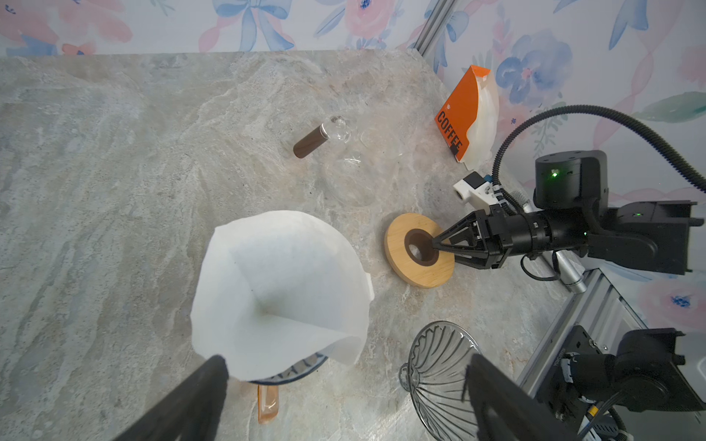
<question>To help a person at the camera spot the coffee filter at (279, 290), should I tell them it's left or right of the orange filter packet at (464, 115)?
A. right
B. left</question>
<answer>B</answer>
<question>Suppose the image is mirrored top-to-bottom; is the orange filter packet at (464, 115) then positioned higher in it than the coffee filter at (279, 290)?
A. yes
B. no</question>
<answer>B</answer>
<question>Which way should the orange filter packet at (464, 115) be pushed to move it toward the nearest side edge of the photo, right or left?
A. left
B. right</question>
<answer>B</answer>
